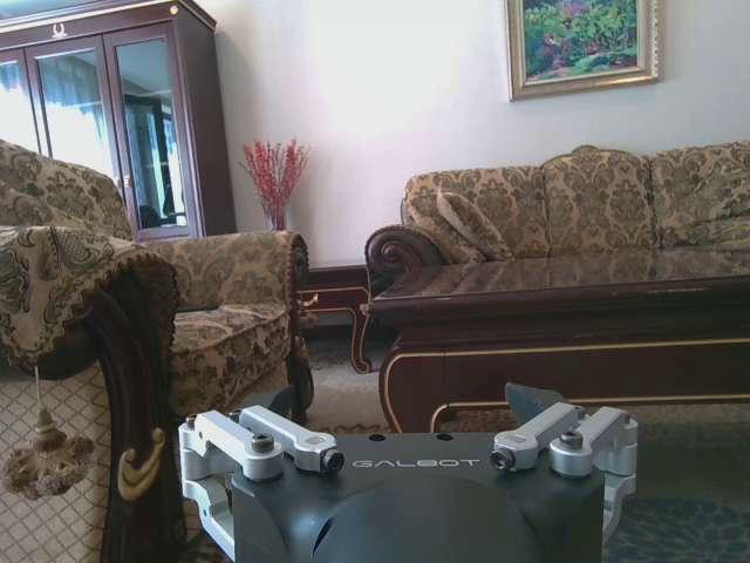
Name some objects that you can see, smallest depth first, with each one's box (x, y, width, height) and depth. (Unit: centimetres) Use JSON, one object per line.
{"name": "beige tassel", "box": [0, 368, 94, 132], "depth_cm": 57.7}
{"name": "dark wooden side table", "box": [369, 250, 381, 182], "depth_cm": 72.8}
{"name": "patterned armchair", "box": [0, 141, 313, 422], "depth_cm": 74.9}
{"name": "patterned cushion", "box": [171, 304, 120, 112], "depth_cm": 96.9}
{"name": "blue patterned rug", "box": [604, 406, 146, 157], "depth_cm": 96.9}
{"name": "patterned cushion", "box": [0, 140, 132, 100], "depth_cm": 126.7}
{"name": "patterned cushion", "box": [436, 190, 77, 70], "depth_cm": 197.8}
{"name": "dark wooden side table", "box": [298, 265, 73, 108], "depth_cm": 210.3}
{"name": "patterned cushion", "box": [652, 142, 98, 105], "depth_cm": 214.8}
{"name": "patterned cushion", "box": [543, 147, 111, 109], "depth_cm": 233.0}
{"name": "patterned sofa", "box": [366, 142, 384, 149], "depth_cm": 234.2}
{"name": "patterned cushion", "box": [404, 167, 144, 96], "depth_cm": 239.4}
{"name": "gold framed painting", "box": [505, 0, 155, 100], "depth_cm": 255.5}
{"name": "dark wooden cabinet", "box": [0, 0, 236, 242], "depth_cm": 262.1}
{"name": "glass vase", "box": [264, 205, 22, 26], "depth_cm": 274.7}
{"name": "red dried flower", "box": [244, 140, 65, 76], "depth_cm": 278.9}

